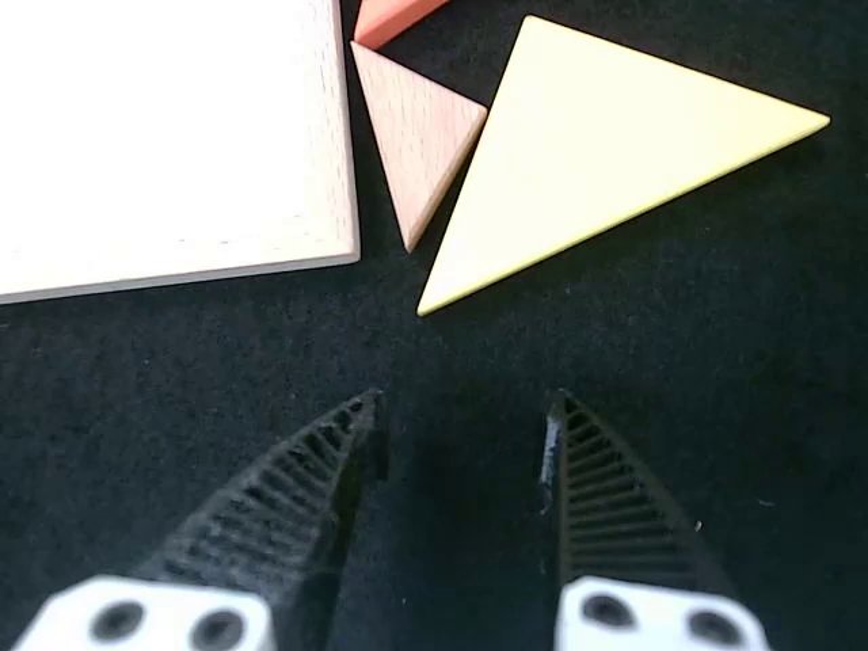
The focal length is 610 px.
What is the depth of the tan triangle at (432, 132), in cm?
13.2
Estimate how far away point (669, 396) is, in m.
0.131
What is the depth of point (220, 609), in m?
0.075
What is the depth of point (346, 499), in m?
0.103
